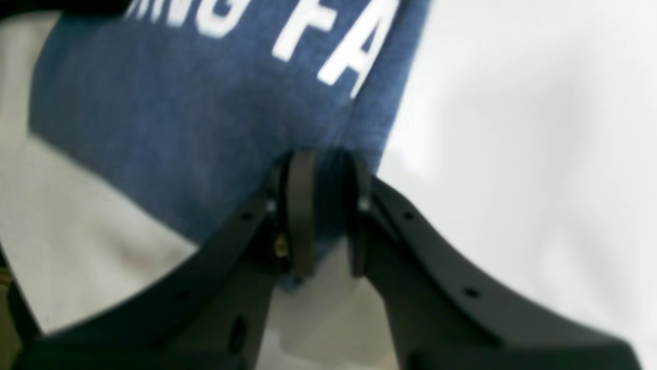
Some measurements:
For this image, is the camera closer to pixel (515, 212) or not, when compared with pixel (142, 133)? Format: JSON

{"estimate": true}

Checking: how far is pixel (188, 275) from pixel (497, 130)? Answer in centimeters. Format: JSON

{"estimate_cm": 11.8}

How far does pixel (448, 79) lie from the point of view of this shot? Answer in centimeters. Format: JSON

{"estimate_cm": 12.1}

